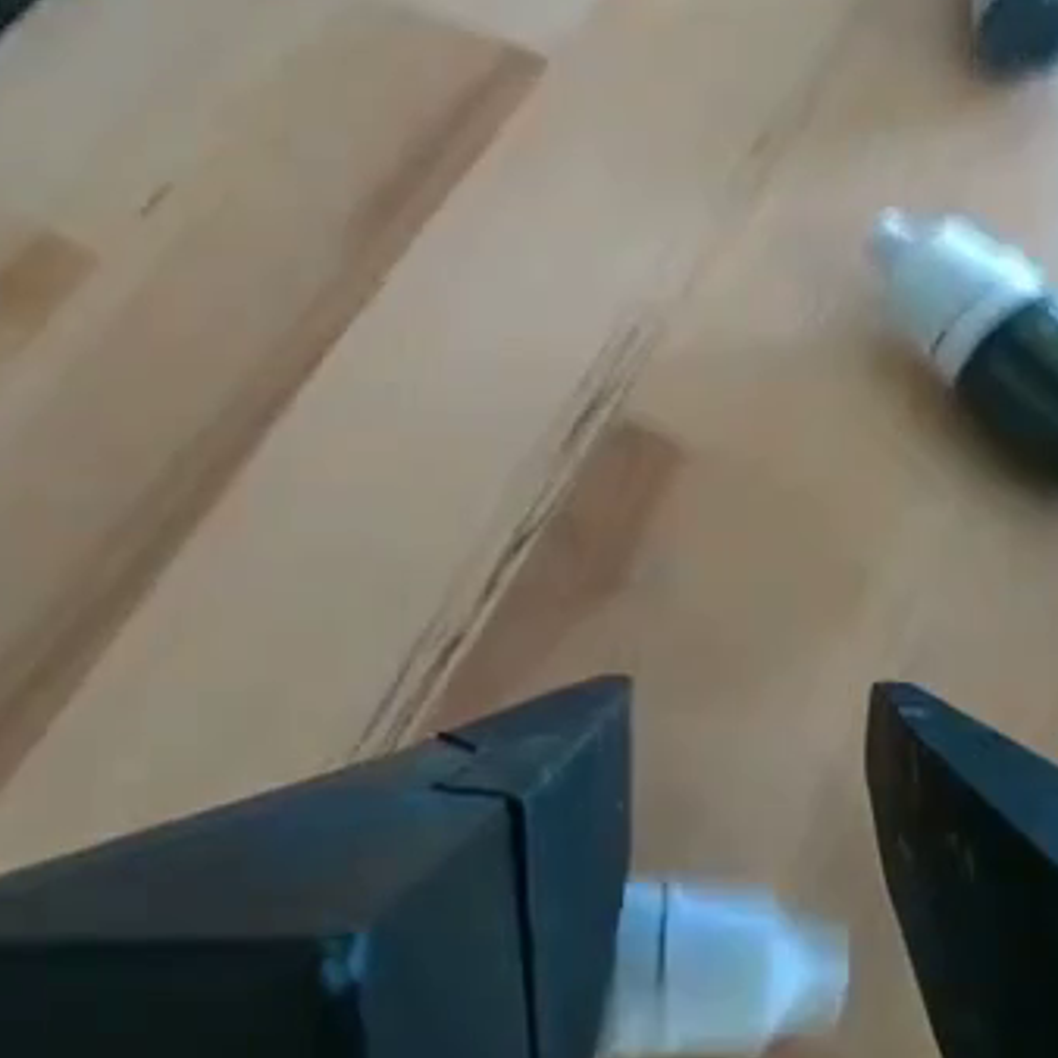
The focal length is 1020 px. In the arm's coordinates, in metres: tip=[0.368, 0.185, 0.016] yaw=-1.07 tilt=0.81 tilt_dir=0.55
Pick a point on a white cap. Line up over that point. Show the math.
White cap: pixel (950, 286)
Going straight down, the gripper lands at: (762, 760)
Offset right in the image ≈ 0.028 m
Offset up in the image ≈ 0.061 m
Image right, in the arm's axes = (cos(yaw), sin(yaw)) = (cos(-1.07), sin(-1.07)) = (0.480, -0.877)
Image up, in the arm's axes = (-sin(yaw), cos(yaw)) = (0.877, 0.480)
Move = offset right * image right + offset up * image up = 0.028 * (0.480, -0.877) + 0.061 * (0.877, 0.480) = (0.067, 0.005) m
Goal = tip + move = (0.368, 0.185) + (0.067, 0.005) = (0.435, 0.190) m
Length of the move = sqrt(0.067^2 + 0.005^2) = 0.067 m
Lined up already (within 0.02 m)? 0.067 >= 0.02, so no
